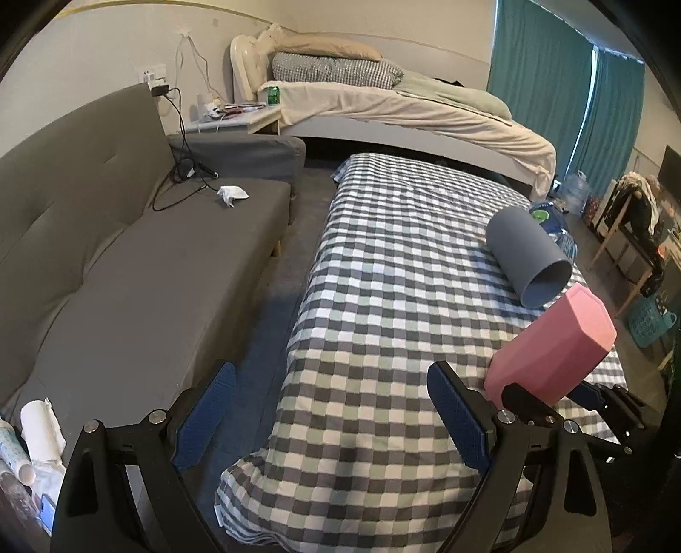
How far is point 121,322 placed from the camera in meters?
0.410

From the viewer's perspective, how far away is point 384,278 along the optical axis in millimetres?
231

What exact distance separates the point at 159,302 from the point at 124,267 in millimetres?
201

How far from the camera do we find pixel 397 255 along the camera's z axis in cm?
25.4

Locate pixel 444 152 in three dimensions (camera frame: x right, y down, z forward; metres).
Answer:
(0.681, -0.826, 1.298)

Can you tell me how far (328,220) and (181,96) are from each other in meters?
1.177

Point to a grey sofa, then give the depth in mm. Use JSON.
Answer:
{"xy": [128, 263], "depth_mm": 518}

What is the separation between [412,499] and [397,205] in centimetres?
31.7

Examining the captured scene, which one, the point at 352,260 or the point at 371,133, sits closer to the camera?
the point at 352,260

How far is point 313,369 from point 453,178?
1.462 ft

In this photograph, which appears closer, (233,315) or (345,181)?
(345,181)

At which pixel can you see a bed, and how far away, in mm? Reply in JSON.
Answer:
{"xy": [404, 110], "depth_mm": 1183}

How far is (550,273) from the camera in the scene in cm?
21.2

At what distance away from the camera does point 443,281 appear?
23.4 cm

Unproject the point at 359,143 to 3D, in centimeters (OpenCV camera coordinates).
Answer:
(19.1, -100.0, 156.5)

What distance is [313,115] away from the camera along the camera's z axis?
1.273 meters

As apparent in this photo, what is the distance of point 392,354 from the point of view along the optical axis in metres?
0.181

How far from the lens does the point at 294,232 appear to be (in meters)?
1.070

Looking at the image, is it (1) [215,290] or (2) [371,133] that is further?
(2) [371,133]
